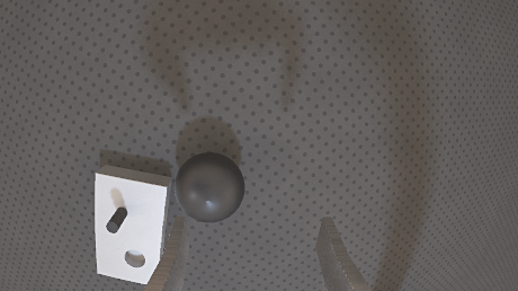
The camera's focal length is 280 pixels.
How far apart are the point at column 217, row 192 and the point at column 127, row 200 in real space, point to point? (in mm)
87mm
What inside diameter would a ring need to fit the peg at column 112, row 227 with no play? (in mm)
11mm
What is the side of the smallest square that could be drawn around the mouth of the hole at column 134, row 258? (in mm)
22mm
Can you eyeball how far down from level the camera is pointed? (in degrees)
75 deg
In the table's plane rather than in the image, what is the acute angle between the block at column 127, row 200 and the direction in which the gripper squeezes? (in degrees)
78 deg
